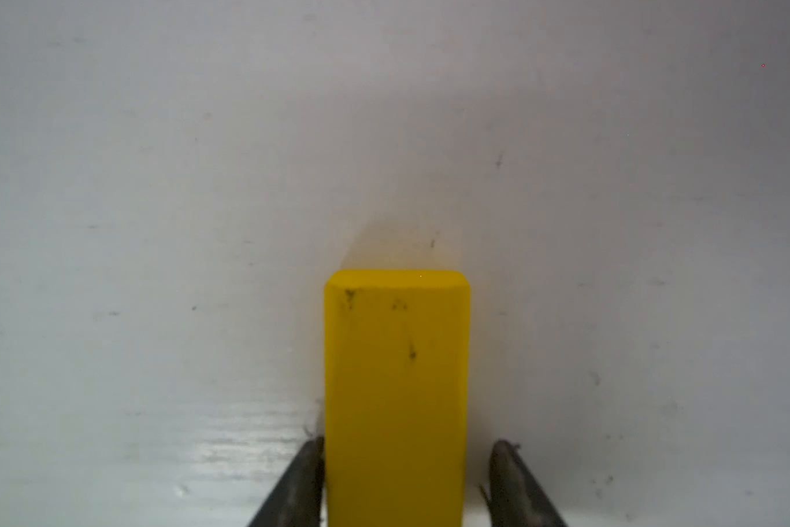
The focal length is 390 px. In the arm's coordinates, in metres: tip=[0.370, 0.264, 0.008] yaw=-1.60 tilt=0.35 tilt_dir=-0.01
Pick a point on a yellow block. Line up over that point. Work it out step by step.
Yellow block: pixel (396, 375)
Spot straight below the gripper: (418, 466)
Error right in the image ≈ -0.005 m
Error up in the image ≈ 0.028 m
Image right, in the arm's axes = (cos(yaw), sin(yaw)) = (cos(-1.60), sin(-1.60)) = (-0.029, -1.000)
Image up, in the arm's axes = (-sin(yaw), cos(yaw)) = (1.000, -0.029)
Move = error right * image right + error up * image up = -0.005 * (-0.029, -1.000) + 0.028 * (1.000, -0.029) = (0.028, 0.004) m
New position = tip + move = (0.370, 0.264) + (0.028, 0.004) = (0.398, 0.268) m
Distance to move = sqrt(0.028^2 + 0.004^2) = 0.028 m
Lined up before the move (within 0.02 m)? 0.028 >= 0.02, so no
